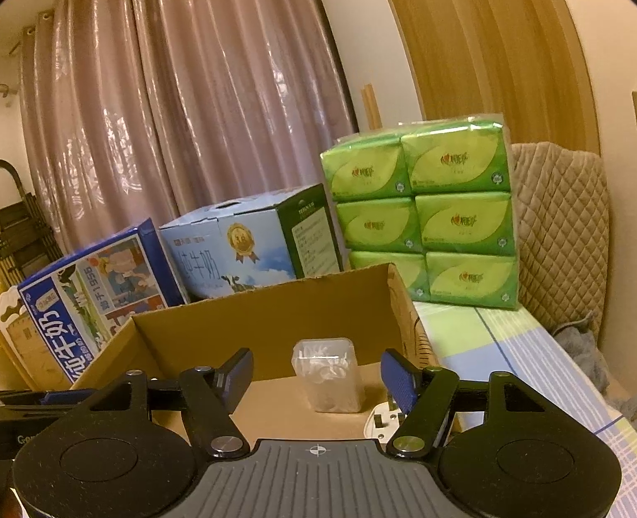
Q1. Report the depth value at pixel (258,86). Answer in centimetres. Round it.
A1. I'd estimate 119 cm.

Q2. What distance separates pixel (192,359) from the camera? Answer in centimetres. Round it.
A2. It's roughly 36 cm from the lens.

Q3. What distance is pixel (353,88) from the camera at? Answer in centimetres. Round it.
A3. 104 cm from the camera.

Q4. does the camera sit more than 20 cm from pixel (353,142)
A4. yes

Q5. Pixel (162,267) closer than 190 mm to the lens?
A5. no

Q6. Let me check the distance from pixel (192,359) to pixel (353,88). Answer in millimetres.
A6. approx 1072 mm

